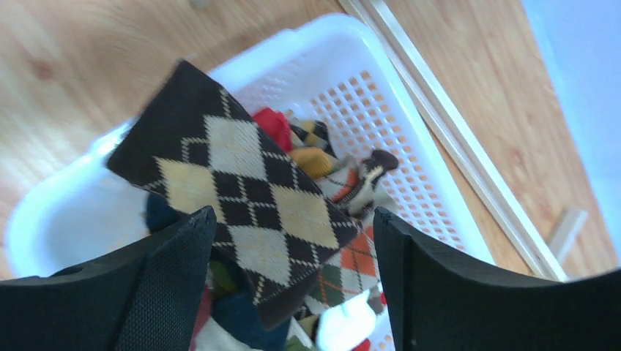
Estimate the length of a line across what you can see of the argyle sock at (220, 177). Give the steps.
True span ≈ 13.9 cm
Endpoints: (145, 108), (318, 268)
Span in pixels = √((318 − 145)² + (268 − 108)²) = 236 px
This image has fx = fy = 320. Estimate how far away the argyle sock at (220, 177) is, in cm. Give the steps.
Depth = focal length × true span ÷ span in pixels = 320 × 13.9 ÷ 236 = 18.8 cm
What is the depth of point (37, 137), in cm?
23.7
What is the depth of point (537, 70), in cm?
50.5
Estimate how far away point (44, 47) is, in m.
0.238
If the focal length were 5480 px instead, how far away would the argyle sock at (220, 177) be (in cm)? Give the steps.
Depth = focal length × true span ÷ span in pixels = 5480 × 13.9 ÷ 236 = 322.8 cm
